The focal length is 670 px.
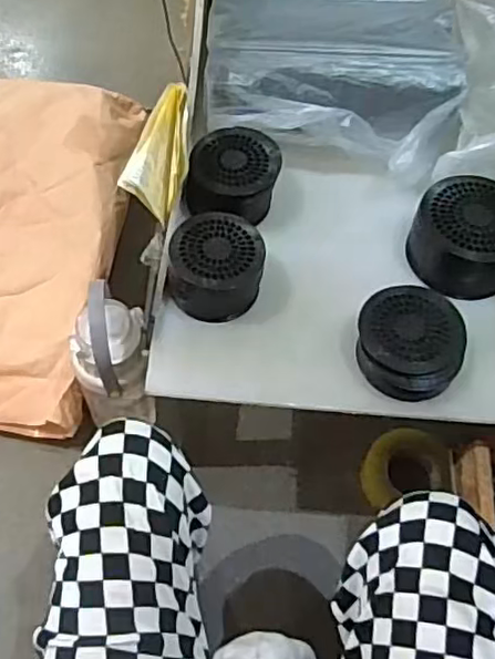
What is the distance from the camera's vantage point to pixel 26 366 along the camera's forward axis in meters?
1.002

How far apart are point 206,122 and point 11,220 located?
478mm

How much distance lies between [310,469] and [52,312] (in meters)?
0.475

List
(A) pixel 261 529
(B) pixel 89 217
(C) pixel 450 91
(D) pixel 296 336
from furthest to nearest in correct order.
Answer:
(B) pixel 89 217 → (A) pixel 261 529 → (C) pixel 450 91 → (D) pixel 296 336

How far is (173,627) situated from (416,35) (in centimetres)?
69.6

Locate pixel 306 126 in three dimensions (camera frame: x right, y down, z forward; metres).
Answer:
(0.068, -0.237, 0.783)

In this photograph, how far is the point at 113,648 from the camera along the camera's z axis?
1.755 ft

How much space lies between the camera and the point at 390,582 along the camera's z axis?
1.923 ft

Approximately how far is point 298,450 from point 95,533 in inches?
21.95

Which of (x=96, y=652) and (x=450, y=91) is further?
(x=450, y=91)

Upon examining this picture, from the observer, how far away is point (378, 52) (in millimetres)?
793

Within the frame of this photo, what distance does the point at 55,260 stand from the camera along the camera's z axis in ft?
3.574

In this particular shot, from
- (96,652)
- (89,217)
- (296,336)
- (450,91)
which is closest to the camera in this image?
(96,652)

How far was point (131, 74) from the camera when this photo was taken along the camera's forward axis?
1.419 meters

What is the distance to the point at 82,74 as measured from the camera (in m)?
1.460

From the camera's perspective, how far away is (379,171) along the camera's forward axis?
2.663 feet

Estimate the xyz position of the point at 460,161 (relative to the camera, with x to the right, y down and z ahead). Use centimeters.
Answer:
(24.3, -19.4, 78.7)

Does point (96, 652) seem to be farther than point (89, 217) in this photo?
No

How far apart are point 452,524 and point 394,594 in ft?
0.246

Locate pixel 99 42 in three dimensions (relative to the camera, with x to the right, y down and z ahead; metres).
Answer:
(-0.336, -0.650, 1.475)

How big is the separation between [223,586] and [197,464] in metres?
0.177

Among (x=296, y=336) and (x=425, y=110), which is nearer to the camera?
(x=296, y=336)

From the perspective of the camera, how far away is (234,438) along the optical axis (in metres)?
1.085
